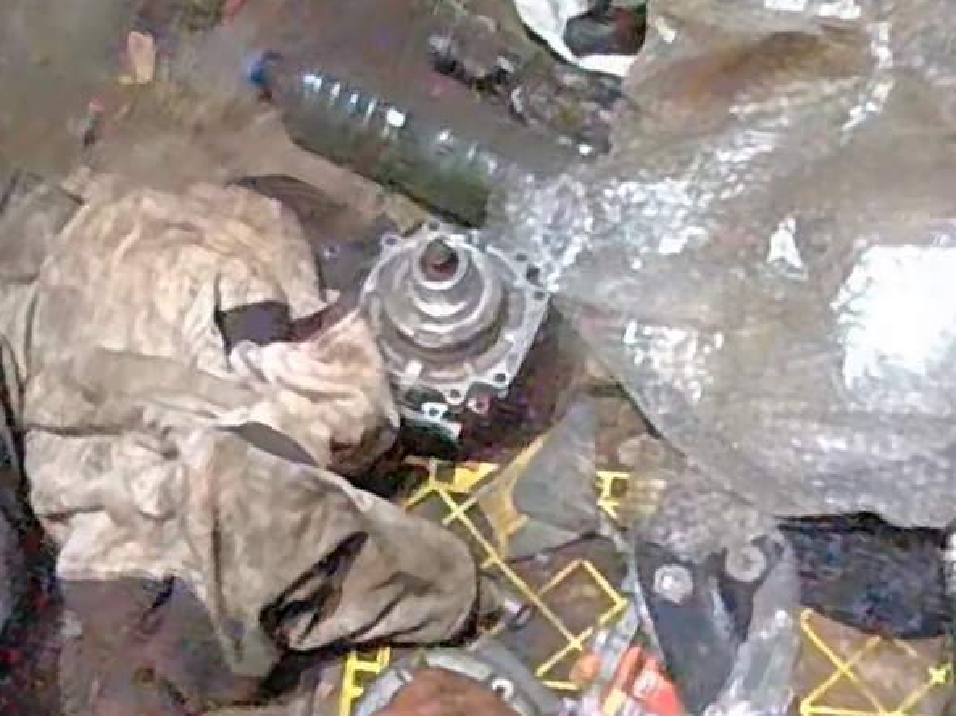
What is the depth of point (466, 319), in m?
0.648
